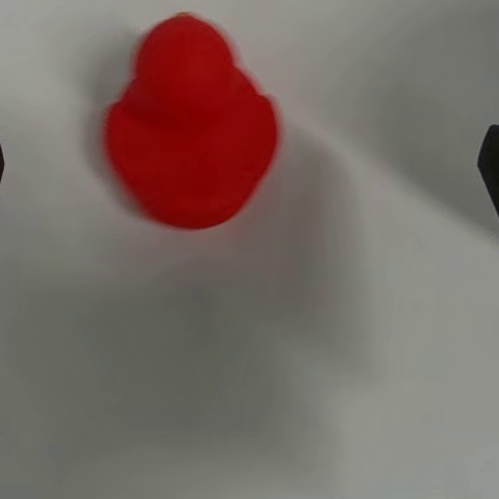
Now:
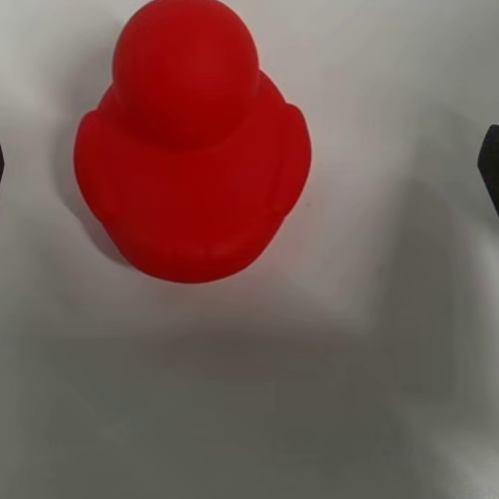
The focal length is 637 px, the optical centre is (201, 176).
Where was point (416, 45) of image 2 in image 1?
[369, 42]
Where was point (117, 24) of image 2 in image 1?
[130, 32]
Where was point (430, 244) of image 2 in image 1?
[374, 199]
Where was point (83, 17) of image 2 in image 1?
[102, 23]
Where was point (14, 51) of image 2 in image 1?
[48, 53]
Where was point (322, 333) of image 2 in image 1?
[291, 267]
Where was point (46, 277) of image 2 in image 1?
[82, 230]
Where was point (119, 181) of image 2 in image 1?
[136, 156]
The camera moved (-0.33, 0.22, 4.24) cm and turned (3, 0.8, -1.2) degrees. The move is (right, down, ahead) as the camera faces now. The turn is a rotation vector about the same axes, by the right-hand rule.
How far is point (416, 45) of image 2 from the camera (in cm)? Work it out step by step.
Match in image 1: (369, 42)
Lens distortion: small
Without the rotation = (369, 42) rotated by (-3, -0.8, 1.2) degrees = (360, 80)
Shift in x = 360 - 416 = -56 px
Pixels from centre = 360 - 201 = 159 px
Depth = (focal length * move right - pixels from centre * move ahead) / shift = (637 * (-0.33) - 159 * 4.24) / (-56) = (-210.21 - 674.16) / (-56) = -884.37 / (-56) = 15.8 cm
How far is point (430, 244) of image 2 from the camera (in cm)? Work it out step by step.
Match in image 1: (374, 199)
Lens distortion: small
Without the rotation = (374, 199) rotated by (-3, -0.8, 1.2) degrees = (364, 236)
Shift in x = 364 - 430 = -66 px
Pixels from centre = 364 - 201 = 163 px
Depth = (focal length * move right - pixels from centre * move ahead) / shift = (637 * (-0.33) - 163 * 4.24) / (-66) = (-210.21 - 691.12) / (-66) = -901.33 / (-66) = 13.7 cm
